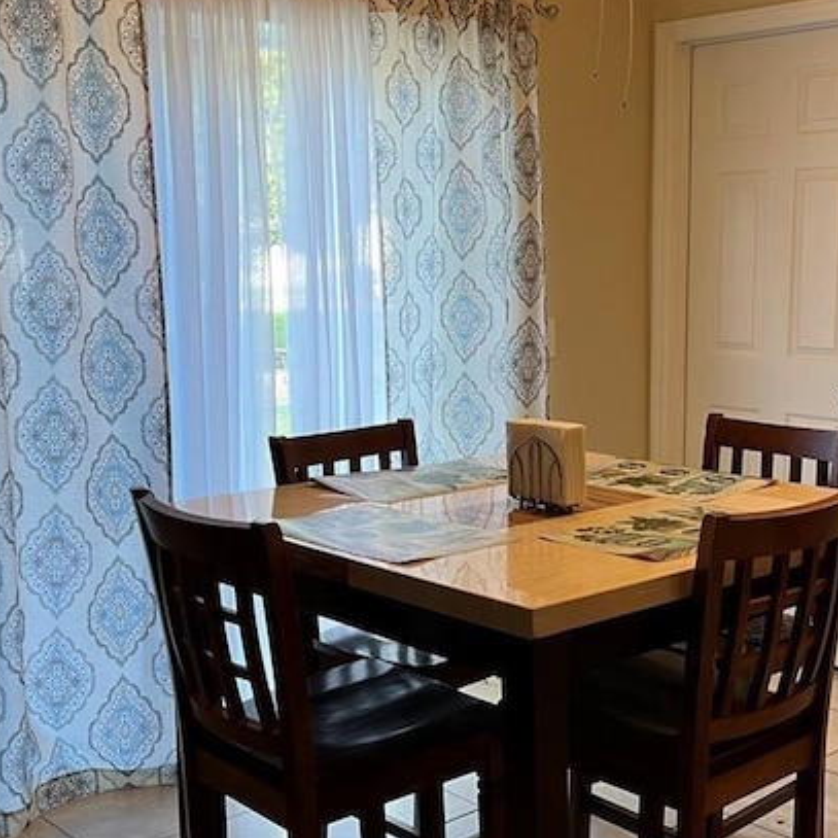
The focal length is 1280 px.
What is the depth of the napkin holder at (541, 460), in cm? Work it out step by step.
Endpoints: (546, 419), (546, 514)
Actual span ≈ 17.7 cm
Apparent span = 514 - 419 = 95 px
Depth = focal length * actual span / apparent span = 1280 * 17.7 / 95 = 238.5 cm
